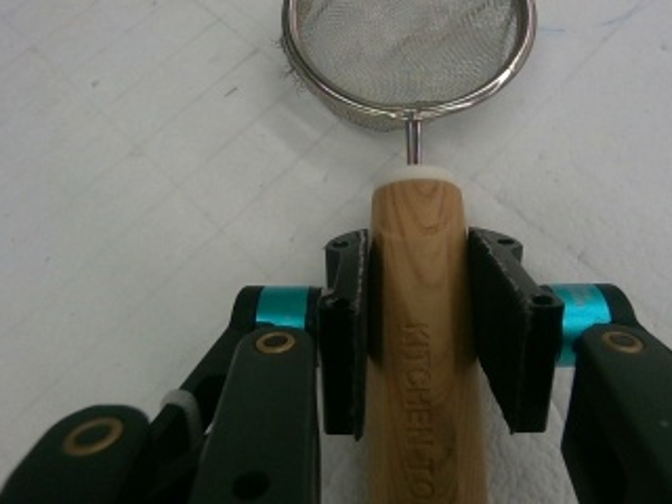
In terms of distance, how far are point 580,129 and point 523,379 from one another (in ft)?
0.277

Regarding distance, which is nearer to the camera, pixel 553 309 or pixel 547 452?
pixel 553 309

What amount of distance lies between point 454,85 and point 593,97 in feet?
0.130

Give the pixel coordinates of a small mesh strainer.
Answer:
[408, 53]

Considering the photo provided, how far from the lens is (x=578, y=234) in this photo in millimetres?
111

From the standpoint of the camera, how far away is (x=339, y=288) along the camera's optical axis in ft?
0.244

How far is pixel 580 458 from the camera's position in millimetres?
65

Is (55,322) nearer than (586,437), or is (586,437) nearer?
(586,437)

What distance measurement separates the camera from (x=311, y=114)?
13.4cm

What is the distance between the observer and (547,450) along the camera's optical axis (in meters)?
0.095

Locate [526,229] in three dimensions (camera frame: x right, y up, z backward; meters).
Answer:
(0.049, 0.006, -0.113)

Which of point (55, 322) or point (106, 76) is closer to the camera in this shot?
point (55, 322)

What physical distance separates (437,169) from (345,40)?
0.219ft

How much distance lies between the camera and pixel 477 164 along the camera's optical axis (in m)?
0.121

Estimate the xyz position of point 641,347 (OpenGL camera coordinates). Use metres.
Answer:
(0.044, -0.014, -0.063)

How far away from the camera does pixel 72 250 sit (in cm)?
12.8

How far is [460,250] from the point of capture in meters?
0.090

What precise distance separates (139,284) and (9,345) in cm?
3.5
